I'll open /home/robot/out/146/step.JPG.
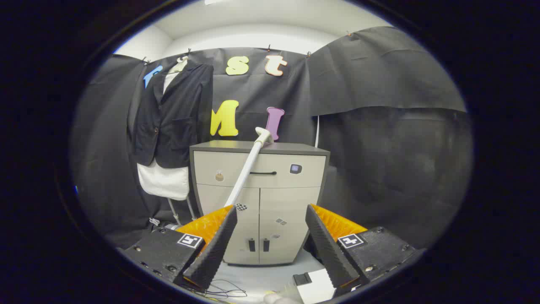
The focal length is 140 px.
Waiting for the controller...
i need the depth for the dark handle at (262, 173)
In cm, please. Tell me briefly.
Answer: That's 47.9cm.
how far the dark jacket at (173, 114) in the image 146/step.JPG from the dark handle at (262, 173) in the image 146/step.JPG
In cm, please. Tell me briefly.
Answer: I'd say 49.8cm.
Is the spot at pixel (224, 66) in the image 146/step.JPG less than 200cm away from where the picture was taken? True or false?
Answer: true
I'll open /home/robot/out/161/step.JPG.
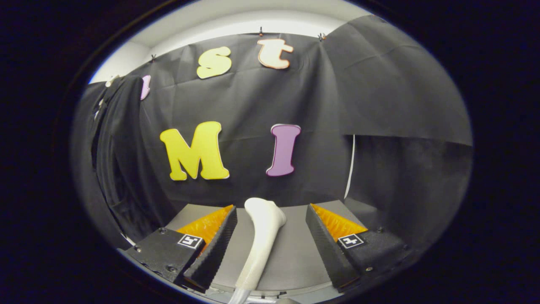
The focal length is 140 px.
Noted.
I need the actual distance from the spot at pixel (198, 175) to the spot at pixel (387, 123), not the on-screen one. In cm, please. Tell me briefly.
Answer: Roughly 87.4cm.
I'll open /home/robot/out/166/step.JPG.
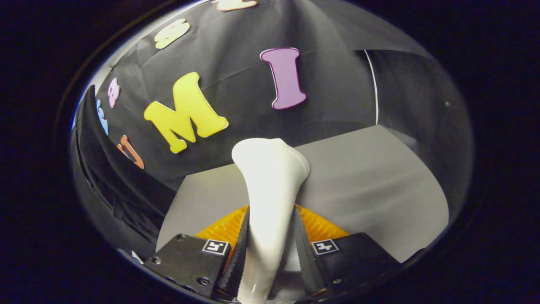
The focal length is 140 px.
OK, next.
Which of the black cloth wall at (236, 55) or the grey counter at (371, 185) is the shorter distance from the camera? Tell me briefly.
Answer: The grey counter is nearer the lens.
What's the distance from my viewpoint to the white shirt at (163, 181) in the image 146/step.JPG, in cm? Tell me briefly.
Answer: 45.4cm, roughly.
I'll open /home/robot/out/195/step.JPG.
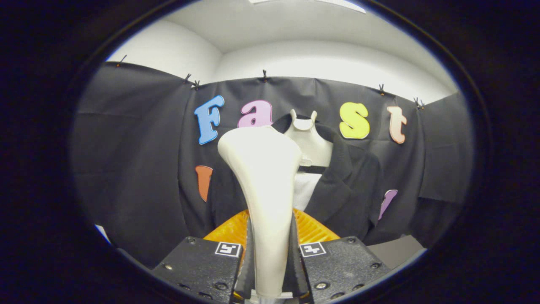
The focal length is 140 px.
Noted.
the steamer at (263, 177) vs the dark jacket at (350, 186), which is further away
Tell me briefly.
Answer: Probably the dark jacket.
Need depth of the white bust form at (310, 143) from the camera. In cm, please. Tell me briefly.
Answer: Somewhere near 27.6cm.
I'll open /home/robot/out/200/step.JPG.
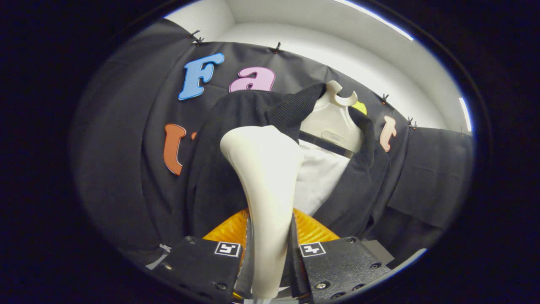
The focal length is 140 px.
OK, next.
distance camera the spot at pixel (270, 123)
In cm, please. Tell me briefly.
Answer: Somewhere near 18.5cm.
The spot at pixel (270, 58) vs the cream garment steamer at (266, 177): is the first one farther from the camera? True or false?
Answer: true
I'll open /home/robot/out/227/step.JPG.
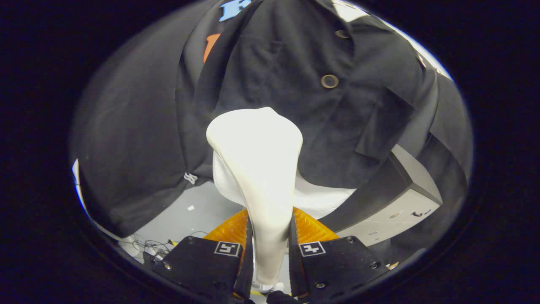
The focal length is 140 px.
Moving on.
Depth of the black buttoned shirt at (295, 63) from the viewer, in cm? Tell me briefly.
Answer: Roughly 15.6cm from the viewpoint.
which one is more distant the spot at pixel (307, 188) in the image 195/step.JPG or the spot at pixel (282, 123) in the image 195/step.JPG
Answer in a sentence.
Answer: It would be the spot at pixel (282, 123) in the image 195/step.JPG.
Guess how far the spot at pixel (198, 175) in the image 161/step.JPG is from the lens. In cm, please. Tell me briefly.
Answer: Looks like 62.2cm.
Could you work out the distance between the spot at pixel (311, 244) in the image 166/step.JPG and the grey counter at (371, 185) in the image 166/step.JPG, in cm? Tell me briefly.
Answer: Looks like 12.1cm.
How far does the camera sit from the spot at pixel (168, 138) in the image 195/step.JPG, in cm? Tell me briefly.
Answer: 71.2cm or so.
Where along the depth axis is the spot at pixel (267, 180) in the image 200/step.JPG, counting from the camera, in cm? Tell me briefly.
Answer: 11.9cm.
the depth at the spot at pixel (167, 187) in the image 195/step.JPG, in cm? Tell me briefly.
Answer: Looks like 67.8cm.
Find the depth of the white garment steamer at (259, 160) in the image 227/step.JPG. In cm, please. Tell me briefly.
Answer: It's 12.9cm away.
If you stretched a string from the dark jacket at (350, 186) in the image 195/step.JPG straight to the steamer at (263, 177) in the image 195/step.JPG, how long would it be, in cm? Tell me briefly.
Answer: My estimate is 19.9cm.
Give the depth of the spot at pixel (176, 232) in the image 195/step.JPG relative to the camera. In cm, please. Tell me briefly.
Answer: That's 62.4cm.
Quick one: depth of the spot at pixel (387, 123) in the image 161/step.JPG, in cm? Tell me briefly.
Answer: 33.4cm, roughly.
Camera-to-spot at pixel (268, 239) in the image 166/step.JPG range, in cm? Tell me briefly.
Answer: 9.7cm from the camera.
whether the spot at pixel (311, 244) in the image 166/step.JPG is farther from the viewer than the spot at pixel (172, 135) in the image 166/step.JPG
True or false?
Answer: false
